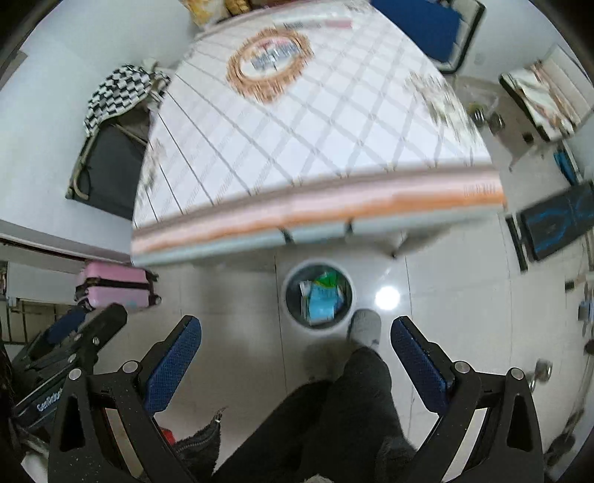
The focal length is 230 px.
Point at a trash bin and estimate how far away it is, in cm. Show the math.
Location: (312, 270)
Endpoints: (317, 262), (317, 330)
Size in pixels = 330 - 262 = 68 px
Actual size ≈ 24.5 cm
Distance from the camera = focal length * actual size / size in pixels = 230 * 24.5 / 68 = 82.9 cm
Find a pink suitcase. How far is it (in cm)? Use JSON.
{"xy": [104, 284], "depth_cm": 86.5}
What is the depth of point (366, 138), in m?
0.312
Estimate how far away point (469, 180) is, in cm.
26.1
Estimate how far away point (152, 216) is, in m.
0.401
